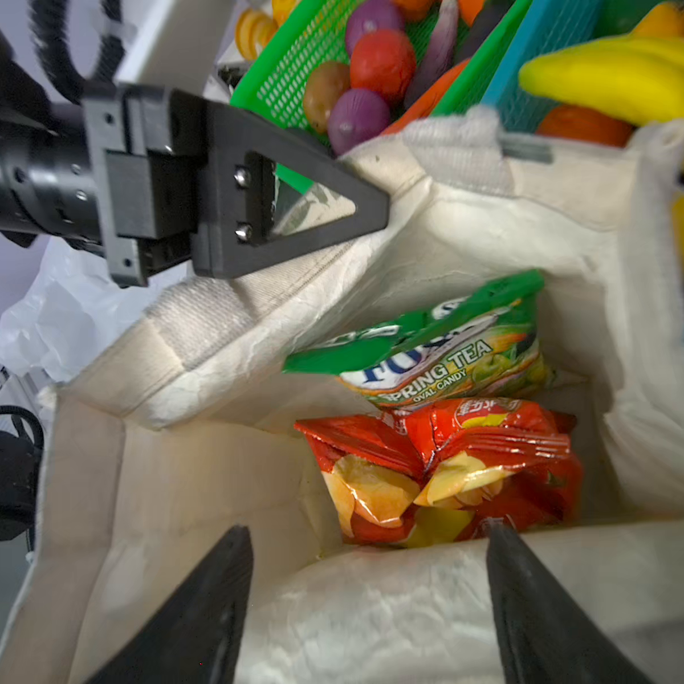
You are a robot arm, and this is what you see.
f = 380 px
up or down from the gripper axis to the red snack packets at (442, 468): down
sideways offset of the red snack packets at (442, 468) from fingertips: right by 42 mm
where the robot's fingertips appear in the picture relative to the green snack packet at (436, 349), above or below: below
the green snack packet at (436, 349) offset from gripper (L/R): right by 37 mm
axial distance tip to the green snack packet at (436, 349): 105 mm
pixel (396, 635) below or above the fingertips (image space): below
